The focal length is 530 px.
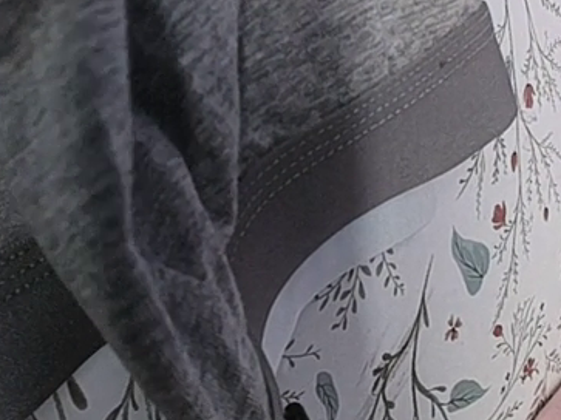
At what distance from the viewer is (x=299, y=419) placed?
0.289 feet

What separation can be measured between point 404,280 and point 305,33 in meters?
0.095

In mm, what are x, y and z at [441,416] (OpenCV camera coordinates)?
(65, 84, 197)

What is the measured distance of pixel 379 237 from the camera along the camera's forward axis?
158mm

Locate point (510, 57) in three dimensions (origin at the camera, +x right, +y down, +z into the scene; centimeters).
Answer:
(9.6, -6.1, 19.8)

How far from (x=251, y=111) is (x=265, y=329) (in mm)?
57

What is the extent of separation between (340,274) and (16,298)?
0.090 m

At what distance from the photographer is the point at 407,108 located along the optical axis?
121 mm

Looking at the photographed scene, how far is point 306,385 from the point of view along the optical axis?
5.87 inches

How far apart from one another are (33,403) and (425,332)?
13.2cm

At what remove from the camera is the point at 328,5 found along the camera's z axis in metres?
0.104

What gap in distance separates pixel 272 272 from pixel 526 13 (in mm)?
170

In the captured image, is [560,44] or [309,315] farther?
[560,44]

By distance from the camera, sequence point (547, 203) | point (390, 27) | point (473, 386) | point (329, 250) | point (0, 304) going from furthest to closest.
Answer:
point (547, 203)
point (473, 386)
point (329, 250)
point (390, 27)
point (0, 304)

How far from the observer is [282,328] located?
0.138 m

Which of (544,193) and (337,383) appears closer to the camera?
(337,383)

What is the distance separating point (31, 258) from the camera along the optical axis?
0.302 feet

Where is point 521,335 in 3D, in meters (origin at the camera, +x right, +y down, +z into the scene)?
(0.115, 0.062, 0.231)

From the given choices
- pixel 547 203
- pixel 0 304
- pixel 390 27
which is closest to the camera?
pixel 0 304

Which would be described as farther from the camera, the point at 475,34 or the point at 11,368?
the point at 475,34

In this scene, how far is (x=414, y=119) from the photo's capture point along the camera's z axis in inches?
4.86

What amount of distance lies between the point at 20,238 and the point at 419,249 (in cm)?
12.5

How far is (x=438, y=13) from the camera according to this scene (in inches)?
4.65
